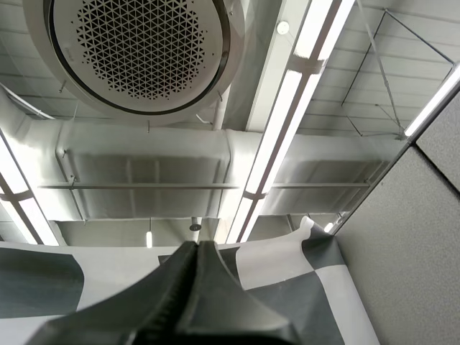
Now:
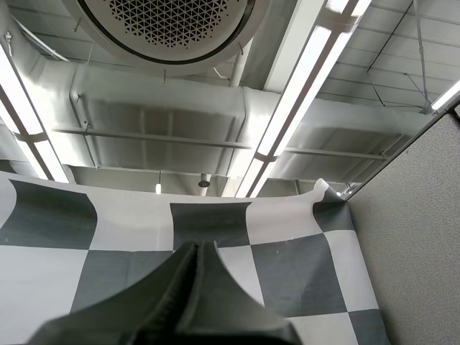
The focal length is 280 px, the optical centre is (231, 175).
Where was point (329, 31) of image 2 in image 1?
[300, 74]
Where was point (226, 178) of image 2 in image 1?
[217, 219]
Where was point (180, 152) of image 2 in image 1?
[169, 198]
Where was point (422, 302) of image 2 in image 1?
[421, 336]
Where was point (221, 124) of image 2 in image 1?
[207, 167]
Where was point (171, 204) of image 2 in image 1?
[159, 257]
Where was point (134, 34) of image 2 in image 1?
[117, 91]
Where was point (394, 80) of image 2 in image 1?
[367, 111]
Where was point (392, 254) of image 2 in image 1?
[384, 286]
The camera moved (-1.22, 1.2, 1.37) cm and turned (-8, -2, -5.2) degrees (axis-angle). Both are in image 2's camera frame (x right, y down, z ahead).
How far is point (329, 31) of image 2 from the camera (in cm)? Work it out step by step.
Same point in image 1: (300, 74)
Lens distortion: small
With the camera's turn undone = (300, 74) rotated by (8, 2, 5.2) degrees = (327, 34)
Shift in y = 34 - 31 = 3 px, too small to triangulate
Depth by eye: about 139.3 cm
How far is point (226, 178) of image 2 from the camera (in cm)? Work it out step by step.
Same point in image 1: (217, 219)
Lens distortion: small
With the camera's turn undone = (217, 219) rotated by (8, 2, 5.2) degrees = (225, 179)
Shift in x = 225 - 226 = -1 px, too small to triangulate
Depth by eye: about 306.4 cm
